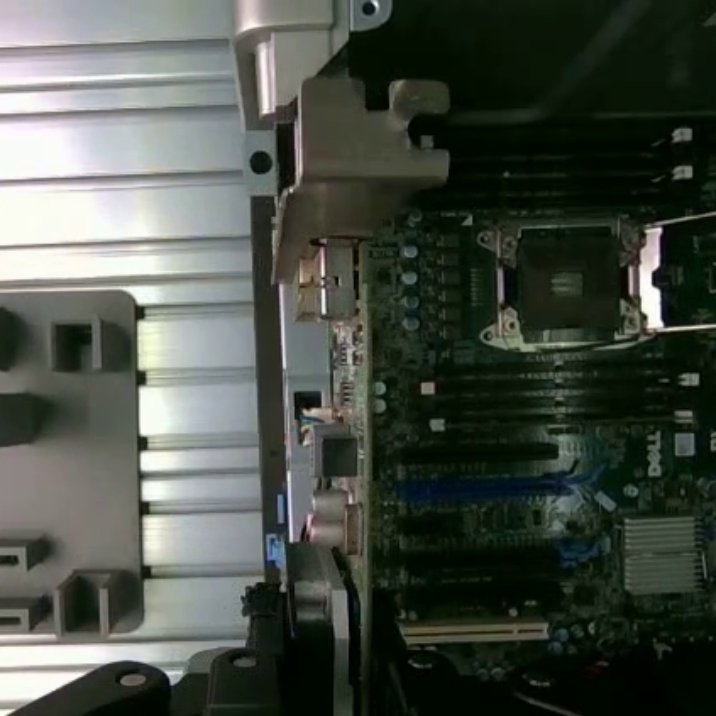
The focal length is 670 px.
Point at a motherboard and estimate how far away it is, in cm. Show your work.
Location: (584, 481)
Edges: (564, 211), (622, 647)
Size in pixels = √((622 − 564)² + (647 − 211)²) = 440 px
Actual size ≈ 25.8 cm
Distance = focal length × actual size / size in pixels = 670 × 25.8 / 440 = 39.3 cm
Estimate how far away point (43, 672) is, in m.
0.41
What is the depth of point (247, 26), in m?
0.24
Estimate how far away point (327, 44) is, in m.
0.23
